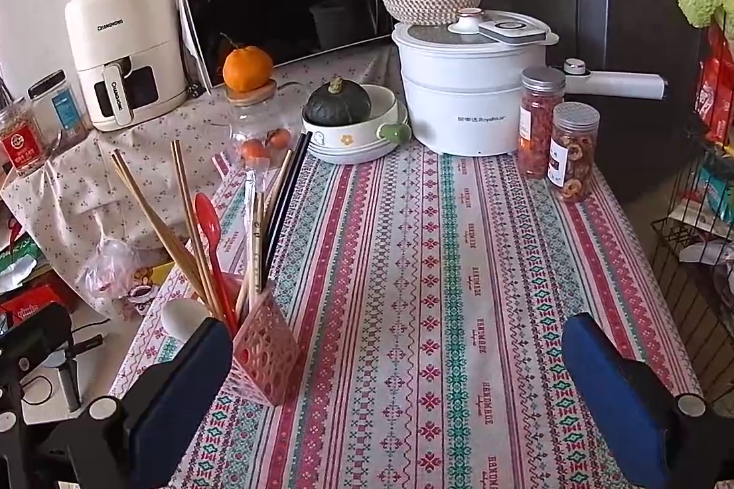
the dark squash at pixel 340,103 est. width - 94 millimeters.
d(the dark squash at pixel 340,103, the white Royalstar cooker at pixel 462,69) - 189 millimeters.
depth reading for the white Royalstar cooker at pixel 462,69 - 491 millimeters.
